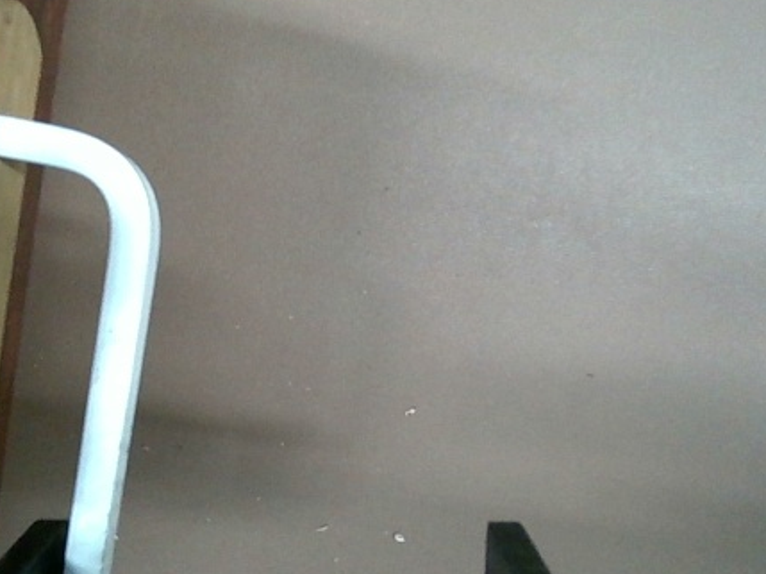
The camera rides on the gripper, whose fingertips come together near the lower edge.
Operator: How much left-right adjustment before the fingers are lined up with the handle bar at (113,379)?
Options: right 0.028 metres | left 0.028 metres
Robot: left 0.028 metres
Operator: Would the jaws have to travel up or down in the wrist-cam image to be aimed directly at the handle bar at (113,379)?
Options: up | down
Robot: up
